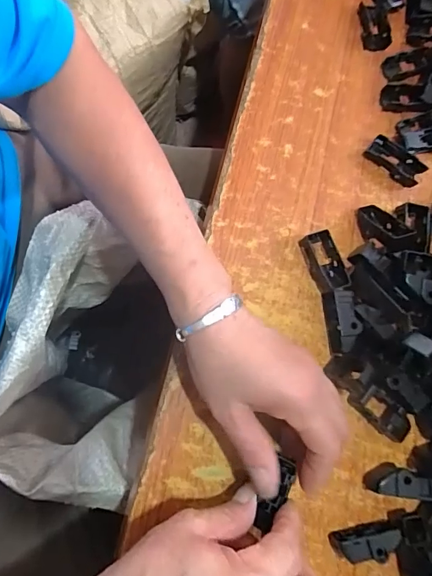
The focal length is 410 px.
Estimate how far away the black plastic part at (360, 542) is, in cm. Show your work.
Endpoints: (332, 548), (401, 533)
Physical span ~ 5.1 cm
Span in pixels = sqrt((401 - 332)**2 + (548 - 533)**2) = 71 px
Distance from the camera = focal length * physical span / span in pixels = 410 * 5.1 / 71 = 29.5 cm
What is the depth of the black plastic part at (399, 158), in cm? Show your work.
Endpoints: (368, 145), (417, 183)
Physical span ~ 5.9 cm
Span in pixels = sqrt((417 - 368)**2 + (183 - 145)**2) = 62 px
Distance from the camera = focal length * physical span / span in pixels = 410 * 5.9 / 62 = 39.0 cm
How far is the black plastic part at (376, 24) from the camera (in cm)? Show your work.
Endpoints: (371, 4), (377, 52)
Physical span ~ 5.0 cm
Span in pixels = sqrt((377 - 371)**2 + (52 - 4)**2) = 48 px
Distance from the camera = focal length * physical span / span in pixels = 410 * 5.0 / 48 = 42.7 cm
